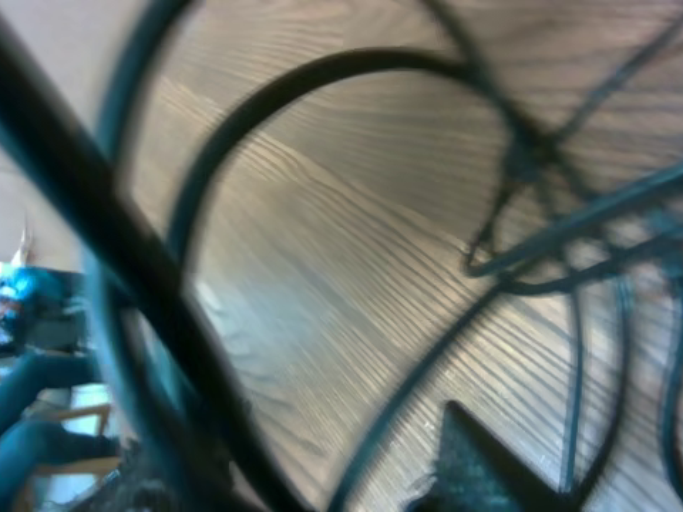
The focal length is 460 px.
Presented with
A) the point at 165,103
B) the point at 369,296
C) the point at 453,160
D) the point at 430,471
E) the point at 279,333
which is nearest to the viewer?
the point at 430,471

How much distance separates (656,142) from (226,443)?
7.75 inches

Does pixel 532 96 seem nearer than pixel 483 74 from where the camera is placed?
Yes

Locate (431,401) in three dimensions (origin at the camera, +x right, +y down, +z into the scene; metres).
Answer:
(0.048, 0.077, 0.244)

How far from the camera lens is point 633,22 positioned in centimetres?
20.0

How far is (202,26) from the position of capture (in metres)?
0.606

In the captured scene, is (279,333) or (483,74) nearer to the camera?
(483,74)

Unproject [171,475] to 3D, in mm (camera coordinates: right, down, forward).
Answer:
(-23, 30, 62)

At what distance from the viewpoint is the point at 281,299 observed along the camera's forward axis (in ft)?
1.193

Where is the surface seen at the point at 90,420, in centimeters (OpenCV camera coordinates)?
(-119.2, 78.1, 217.4)

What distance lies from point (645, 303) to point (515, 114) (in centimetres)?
11.1

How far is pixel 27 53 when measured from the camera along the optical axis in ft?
2.150

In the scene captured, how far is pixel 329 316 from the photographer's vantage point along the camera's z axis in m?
0.318

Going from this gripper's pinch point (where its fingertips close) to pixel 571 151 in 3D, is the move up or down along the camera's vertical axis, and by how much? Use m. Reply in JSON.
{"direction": "up", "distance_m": 0.082}

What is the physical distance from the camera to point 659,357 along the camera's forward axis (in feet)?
0.568

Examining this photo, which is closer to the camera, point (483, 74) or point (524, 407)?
point (524, 407)

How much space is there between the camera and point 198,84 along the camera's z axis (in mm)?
578

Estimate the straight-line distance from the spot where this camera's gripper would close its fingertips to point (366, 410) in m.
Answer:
0.193

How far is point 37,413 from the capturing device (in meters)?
1.873

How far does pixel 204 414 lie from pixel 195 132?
53.3 centimetres

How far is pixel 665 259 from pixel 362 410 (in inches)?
7.03

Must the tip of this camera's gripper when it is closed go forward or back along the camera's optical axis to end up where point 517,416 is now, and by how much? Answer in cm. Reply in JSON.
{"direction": "forward", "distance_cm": 11.5}

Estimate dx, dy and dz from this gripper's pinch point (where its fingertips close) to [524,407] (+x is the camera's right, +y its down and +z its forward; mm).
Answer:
(83, 34, 113)

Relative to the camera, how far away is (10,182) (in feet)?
2.301

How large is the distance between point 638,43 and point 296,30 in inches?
11.76

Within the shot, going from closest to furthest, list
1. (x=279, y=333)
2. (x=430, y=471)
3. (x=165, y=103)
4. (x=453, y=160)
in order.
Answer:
(x=430, y=471), (x=453, y=160), (x=279, y=333), (x=165, y=103)

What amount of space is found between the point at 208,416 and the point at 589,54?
0.226 m
